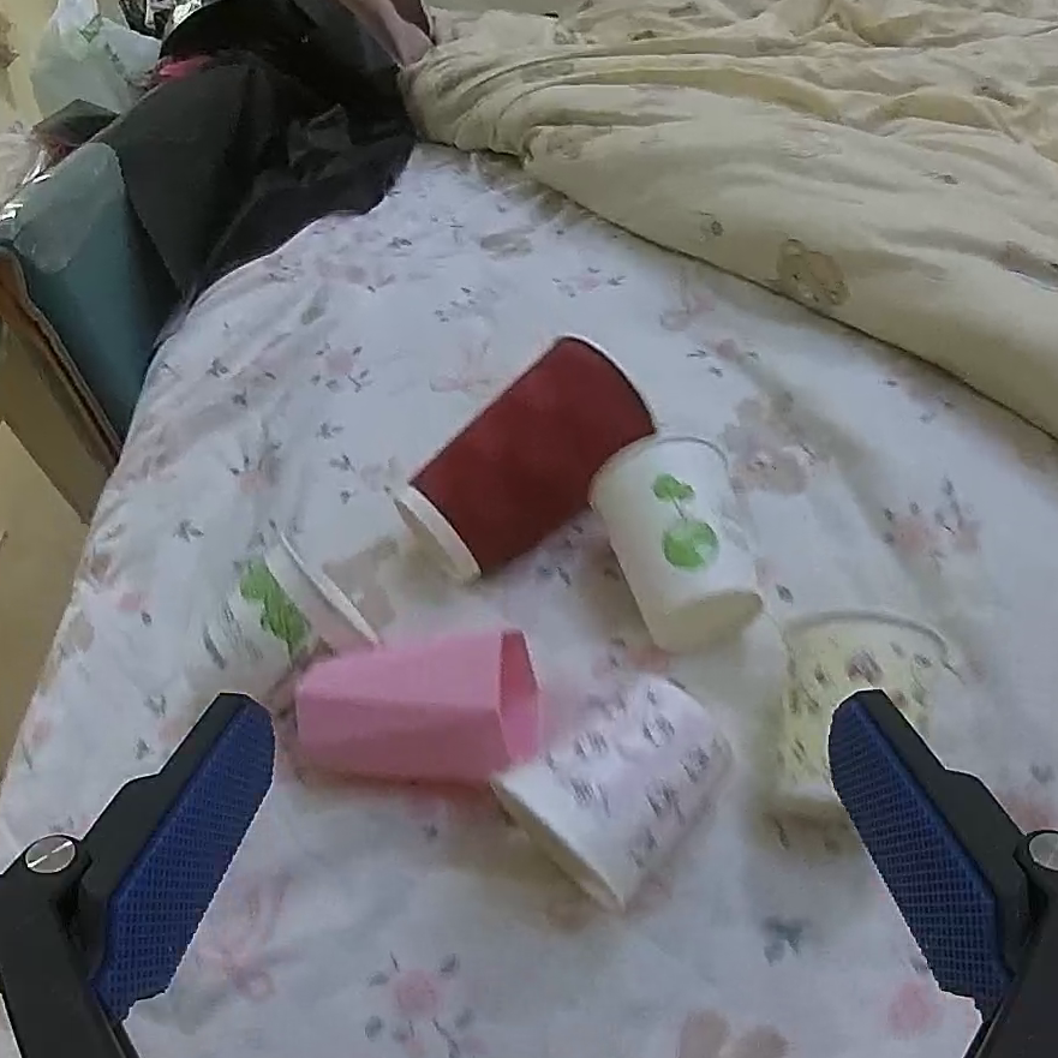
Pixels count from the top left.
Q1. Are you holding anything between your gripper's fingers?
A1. No, nothing is gripped

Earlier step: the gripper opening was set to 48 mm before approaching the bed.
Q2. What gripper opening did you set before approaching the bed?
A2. The gripper opening was set to 48 mm.

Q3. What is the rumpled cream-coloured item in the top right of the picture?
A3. A blanket or quilt

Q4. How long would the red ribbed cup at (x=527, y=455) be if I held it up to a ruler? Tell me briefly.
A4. Approximately 13cm.

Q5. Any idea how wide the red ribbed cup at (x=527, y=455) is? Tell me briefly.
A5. I'd estimate 7cm.

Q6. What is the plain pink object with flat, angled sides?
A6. A pink cup

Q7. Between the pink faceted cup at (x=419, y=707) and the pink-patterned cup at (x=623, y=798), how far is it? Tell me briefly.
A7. ~9cm

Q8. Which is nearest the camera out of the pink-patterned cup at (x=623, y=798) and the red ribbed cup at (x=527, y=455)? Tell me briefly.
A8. The pink-patterned cup is closer to the camera.

